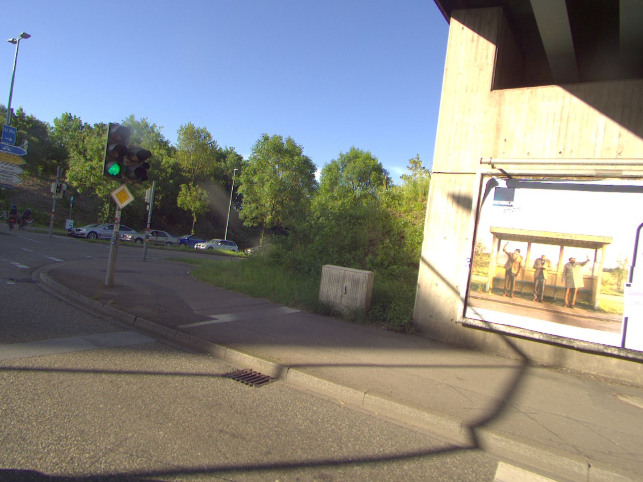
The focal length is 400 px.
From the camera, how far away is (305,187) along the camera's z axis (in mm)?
25330

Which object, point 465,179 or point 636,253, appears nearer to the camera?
point 636,253

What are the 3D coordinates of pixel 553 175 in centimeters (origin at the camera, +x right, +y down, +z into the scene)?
(386, -105, 676)

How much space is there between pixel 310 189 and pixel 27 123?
5396cm

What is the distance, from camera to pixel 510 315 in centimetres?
687

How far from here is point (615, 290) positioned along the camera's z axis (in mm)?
6264

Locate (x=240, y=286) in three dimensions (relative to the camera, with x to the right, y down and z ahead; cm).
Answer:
(-226, 122, 1103)

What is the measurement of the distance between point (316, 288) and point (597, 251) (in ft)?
18.6

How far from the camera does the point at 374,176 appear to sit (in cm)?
3133

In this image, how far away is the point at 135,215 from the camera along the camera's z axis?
156ft

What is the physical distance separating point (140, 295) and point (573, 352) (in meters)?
8.06

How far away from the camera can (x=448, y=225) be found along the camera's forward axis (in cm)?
761

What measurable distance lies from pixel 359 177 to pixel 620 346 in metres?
26.2

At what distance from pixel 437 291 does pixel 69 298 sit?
7.09 metres

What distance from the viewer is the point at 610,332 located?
6.25 metres

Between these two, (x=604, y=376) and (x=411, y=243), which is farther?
(x=411, y=243)

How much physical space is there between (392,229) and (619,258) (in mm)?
6830

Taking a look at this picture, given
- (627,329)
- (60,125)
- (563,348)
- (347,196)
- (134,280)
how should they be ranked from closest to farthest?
(627,329) < (563,348) < (134,280) < (347,196) < (60,125)

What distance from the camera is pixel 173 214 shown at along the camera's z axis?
53.8 meters

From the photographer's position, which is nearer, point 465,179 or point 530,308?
point 530,308

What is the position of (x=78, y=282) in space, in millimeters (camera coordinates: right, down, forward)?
(-5428, 886, 8677)

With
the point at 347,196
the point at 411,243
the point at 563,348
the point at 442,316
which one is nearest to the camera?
the point at 563,348

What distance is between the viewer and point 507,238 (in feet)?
22.9
